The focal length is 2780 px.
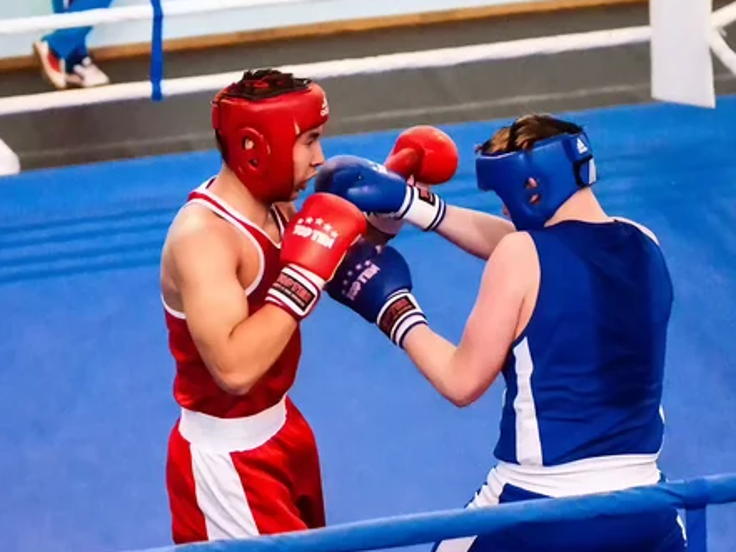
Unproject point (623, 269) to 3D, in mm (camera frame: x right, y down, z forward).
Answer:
(380, -10, 4136)

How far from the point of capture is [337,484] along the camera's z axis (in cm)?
633

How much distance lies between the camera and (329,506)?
6181mm

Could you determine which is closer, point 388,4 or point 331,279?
point 331,279

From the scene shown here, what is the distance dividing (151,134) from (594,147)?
88.0 inches

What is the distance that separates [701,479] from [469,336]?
77 cm

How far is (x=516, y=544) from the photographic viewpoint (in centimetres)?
413

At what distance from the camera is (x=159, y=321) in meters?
7.79

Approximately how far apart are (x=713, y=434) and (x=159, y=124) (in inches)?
195

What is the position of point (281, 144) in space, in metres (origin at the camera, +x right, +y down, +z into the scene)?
(-0.13, -0.20, 4.19)

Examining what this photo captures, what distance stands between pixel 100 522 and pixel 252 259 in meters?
1.95

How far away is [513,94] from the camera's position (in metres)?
11.3

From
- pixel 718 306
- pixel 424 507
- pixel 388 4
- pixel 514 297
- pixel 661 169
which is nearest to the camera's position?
pixel 514 297

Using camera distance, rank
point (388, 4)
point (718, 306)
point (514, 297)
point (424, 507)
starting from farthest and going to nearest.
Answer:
point (388, 4)
point (718, 306)
point (424, 507)
point (514, 297)

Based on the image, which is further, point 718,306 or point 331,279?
point 718,306

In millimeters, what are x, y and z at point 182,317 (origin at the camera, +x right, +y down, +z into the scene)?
(-289, 65, 4336)

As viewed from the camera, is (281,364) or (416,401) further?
(416,401)

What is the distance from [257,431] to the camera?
451 cm

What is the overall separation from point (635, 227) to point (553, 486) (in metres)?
0.42

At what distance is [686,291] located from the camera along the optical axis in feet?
25.6

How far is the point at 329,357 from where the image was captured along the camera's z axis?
7.39 meters

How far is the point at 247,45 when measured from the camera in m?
13.0

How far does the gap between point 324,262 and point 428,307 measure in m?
3.59
